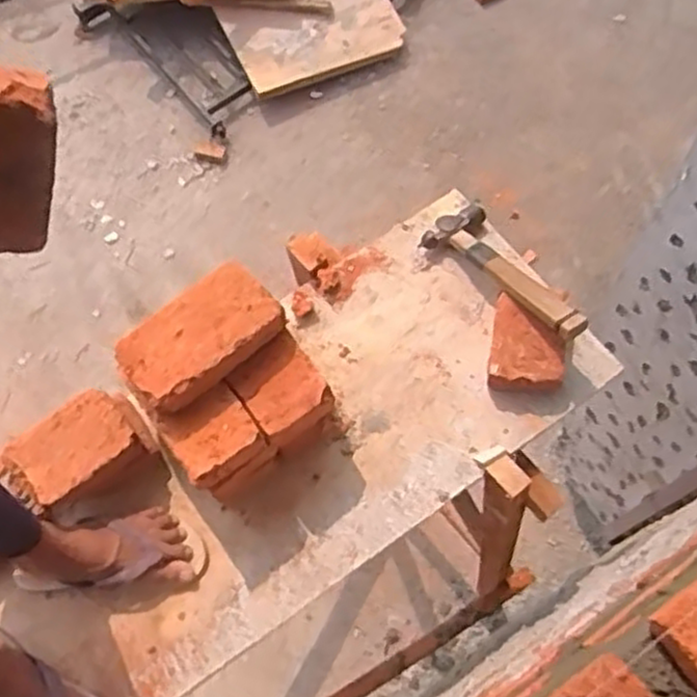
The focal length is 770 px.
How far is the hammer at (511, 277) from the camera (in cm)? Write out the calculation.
Edges: (435, 220), (587, 320)
Physical span parallel to the image plane ≈ 26.7 cm
Apparent span = √((587 − 435)² + (320 − 220)²) = 182 px
Depth = focal length × physical span / apparent span = 770 × 26.7 / 182 = 113.0 cm
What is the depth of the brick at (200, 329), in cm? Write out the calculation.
Edges: (131, 391), (264, 287)
Physical span parallel to the image plane ≈ 21.2 cm
Apparent span = √((264 − 131)² + (391 − 287)²) = 169 px
Depth = focal length × physical span / apparent span = 770 × 21.2 / 169 = 96.6 cm
